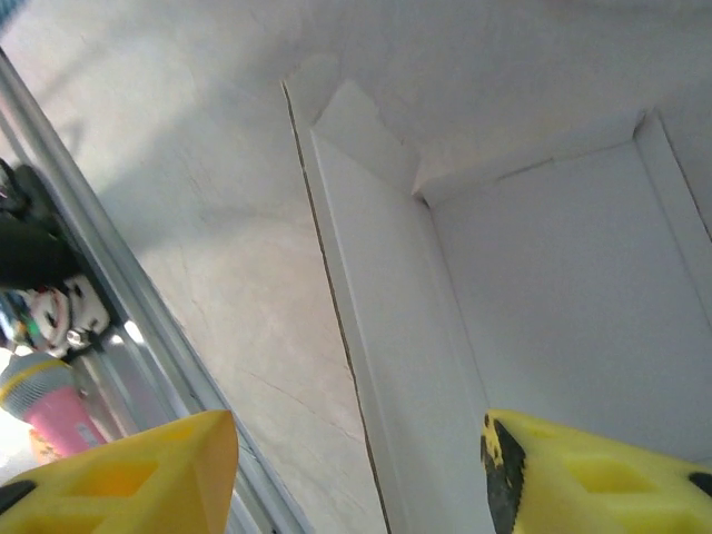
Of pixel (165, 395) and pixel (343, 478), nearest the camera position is pixel (343, 478).
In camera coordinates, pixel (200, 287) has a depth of 35.3 cm.
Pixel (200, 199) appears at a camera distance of 36.1 cm.
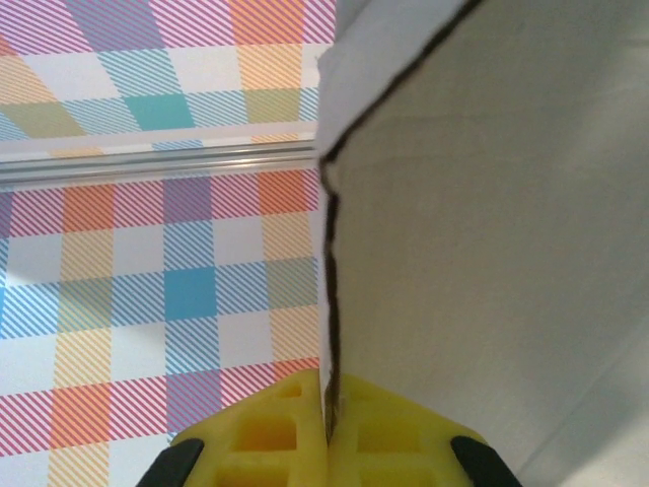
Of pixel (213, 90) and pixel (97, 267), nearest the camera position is pixel (213, 90).
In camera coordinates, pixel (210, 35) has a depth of 49.3 cm.
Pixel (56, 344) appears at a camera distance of 64.7 cm.
